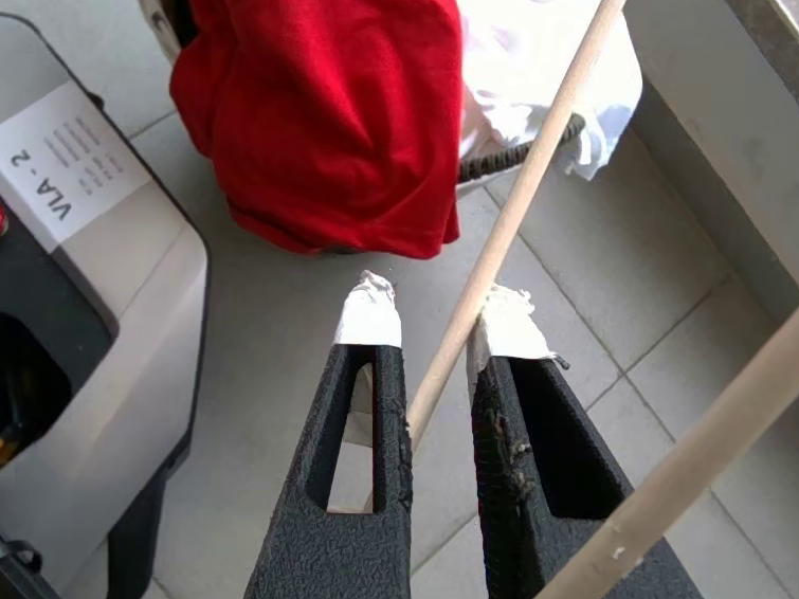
Determine whether the white label seen at <64, 163> is narrower than 70 mm. Answer yes or no. No
At what distance from the camera does the garment seen at <318, 68> appear? Reply in plain English. In this image, the depth of the garment seen at <318, 68> is roughly 433 mm.
Between the white label seen at <64, 163> and the garment seen at <318, 68>, what's the distance? Reply in plain English. From the white label seen at <64, 163> to the garment seen at <318, 68> it is 226 mm.
How far away from the viewer does the white label seen at <64, 163> sit? Reply in plain English. The camera sees the white label seen at <64, 163> at a depth of 527 mm.
